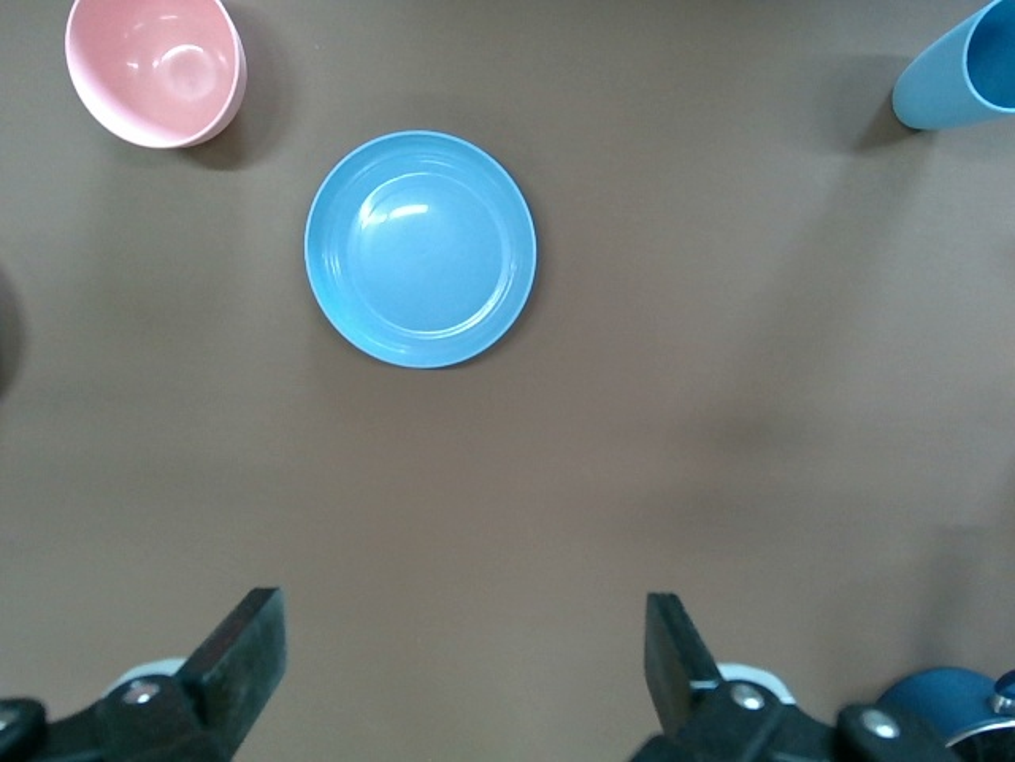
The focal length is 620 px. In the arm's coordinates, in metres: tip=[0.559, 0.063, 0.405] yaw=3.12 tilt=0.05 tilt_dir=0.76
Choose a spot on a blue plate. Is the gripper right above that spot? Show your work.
Blue plate: at (421, 234)
Going straight down, the gripper lands at: (510, 382)
Gap right in the image ≈ -0.076 m
Gap up in the image ≈ 0.134 m
Image right, in the arm's axes = (cos(yaw), sin(yaw)) = (cos(3.12), sin(3.12)) = (-1.000, 0.022)
Image up, in the arm's axes = (-sin(yaw), cos(yaw)) = (-0.022, -1.000)
Move = gap right × image right + gap up × image up = -0.076 × (-1.000, 0.022) + 0.134 × (-0.022, -1.000) = (0.073, -0.136) m
Target = tip + move = (0.559, 0.063) + (0.073, -0.136) = (0.632, -0.073) m
Distance to move = √(0.073² + (-0.136)²) = 0.154 m
Lined up (within 0.02 m)? 0.154 ≥ 0.02, so no
